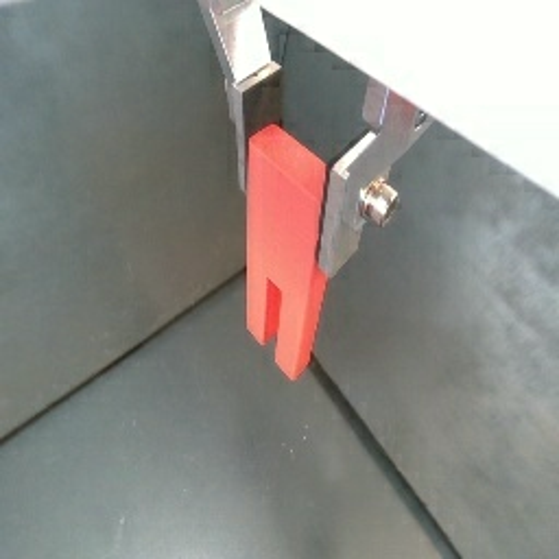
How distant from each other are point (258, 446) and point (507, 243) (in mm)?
212

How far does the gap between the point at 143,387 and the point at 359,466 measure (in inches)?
7.14

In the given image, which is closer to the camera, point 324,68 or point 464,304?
point 464,304

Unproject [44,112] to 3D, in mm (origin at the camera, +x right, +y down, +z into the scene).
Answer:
(-168, -93, 249)

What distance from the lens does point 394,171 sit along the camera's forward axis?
0.914ft

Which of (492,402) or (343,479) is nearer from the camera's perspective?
(492,402)

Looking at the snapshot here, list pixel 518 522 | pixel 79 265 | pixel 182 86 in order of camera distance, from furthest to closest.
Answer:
1. pixel 182 86
2. pixel 79 265
3. pixel 518 522

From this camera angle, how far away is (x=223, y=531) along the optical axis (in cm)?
23.9

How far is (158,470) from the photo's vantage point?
0.254 m

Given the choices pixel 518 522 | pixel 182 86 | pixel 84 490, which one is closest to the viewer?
pixel 518 522

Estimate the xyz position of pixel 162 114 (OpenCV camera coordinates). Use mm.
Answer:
(-94, -108, 291)

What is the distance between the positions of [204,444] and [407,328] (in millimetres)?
171

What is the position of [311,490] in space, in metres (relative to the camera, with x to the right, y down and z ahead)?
(0.029, 0.117, 0.256)

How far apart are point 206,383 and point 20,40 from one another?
0.233 m

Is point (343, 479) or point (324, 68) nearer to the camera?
point (343, 479)

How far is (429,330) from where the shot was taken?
0.254m

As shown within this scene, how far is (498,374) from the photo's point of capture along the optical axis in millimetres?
230

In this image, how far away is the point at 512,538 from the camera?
0.719 ft

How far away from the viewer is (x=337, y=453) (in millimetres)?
270

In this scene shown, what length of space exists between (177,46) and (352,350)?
0.245 meters

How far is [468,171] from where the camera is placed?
0.251 meters

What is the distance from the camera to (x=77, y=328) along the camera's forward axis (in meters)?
0.269

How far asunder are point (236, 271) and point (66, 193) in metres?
0.152
